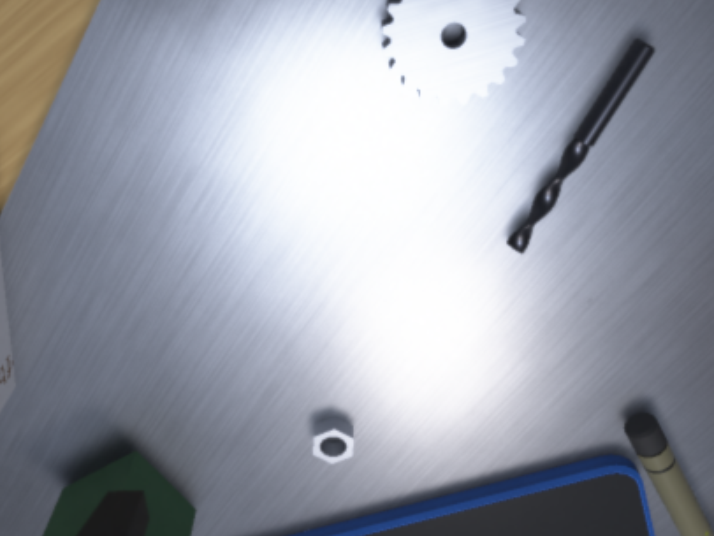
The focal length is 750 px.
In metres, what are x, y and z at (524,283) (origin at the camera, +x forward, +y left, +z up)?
(0.221, -0.049, -0.005)

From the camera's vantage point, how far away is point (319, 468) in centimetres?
25.5

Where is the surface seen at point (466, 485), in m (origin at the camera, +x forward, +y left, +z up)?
(0.261, -0.038, -0.076)

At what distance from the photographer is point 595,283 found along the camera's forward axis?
0.728 ft

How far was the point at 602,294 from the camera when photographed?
0.734 ft

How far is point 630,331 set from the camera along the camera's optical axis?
0.23 m

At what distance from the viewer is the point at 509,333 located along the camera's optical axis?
0.754ft

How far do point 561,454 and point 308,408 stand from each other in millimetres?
88

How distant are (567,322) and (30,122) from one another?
164 millimetres

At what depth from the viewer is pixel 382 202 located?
0.21 m

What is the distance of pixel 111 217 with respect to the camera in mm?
208

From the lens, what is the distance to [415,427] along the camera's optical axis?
0.812 feet
